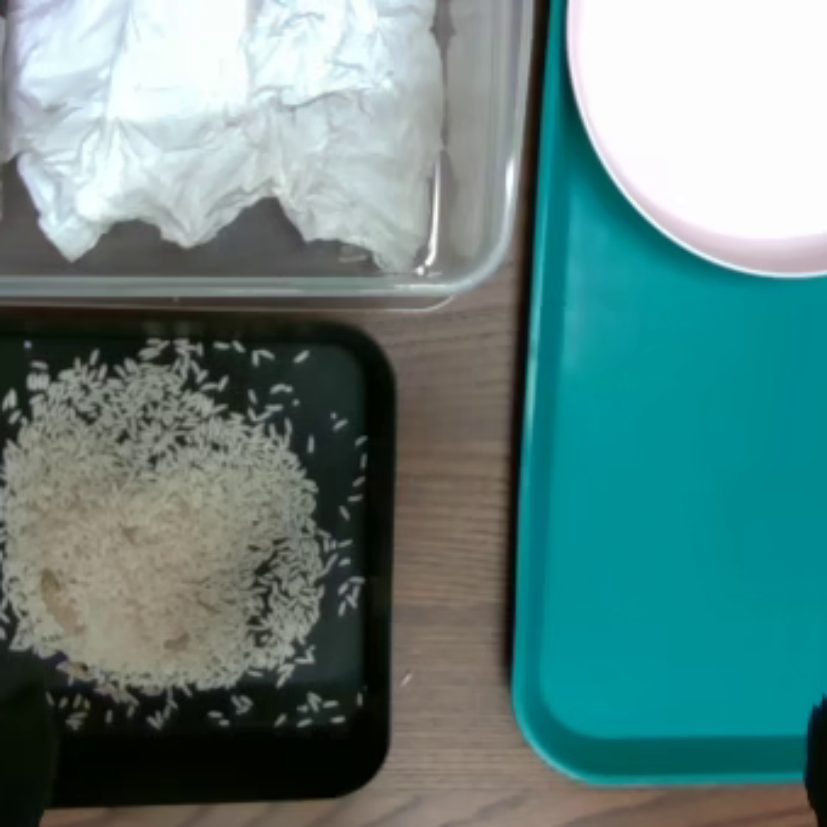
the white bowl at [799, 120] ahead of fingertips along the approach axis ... 28.1 centimeters
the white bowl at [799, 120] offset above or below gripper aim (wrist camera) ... up by 4.8 centimeters
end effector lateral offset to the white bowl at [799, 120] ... right by 15.1 centimeters
